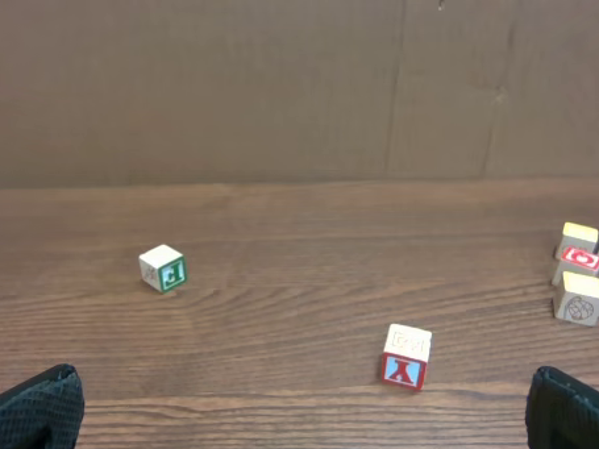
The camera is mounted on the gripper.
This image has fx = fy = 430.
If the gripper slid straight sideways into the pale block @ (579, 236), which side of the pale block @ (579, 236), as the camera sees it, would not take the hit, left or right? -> Right
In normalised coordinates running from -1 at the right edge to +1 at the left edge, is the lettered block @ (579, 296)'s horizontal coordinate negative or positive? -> Negative
